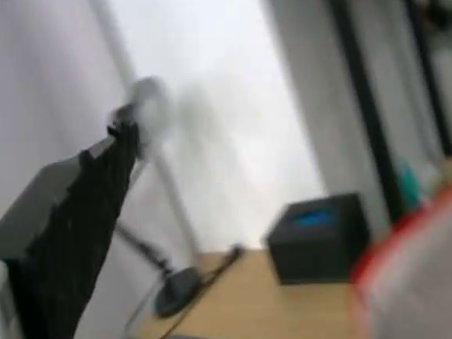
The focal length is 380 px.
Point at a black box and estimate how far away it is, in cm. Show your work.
Position in the image: (318, 239)
Edges: (270, 251), (368, 233)
Size in the image = sqrt((368 - 270)^2 + (251 - 233)^2) = 100 px
Real size ≈ 22.0 cm
Distance = focal length * real size / size in the image = 380 * 22.0 / 100 = 83.6 cm
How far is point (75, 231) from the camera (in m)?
0.09
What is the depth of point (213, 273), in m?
1.07
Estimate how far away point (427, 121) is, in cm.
131.8
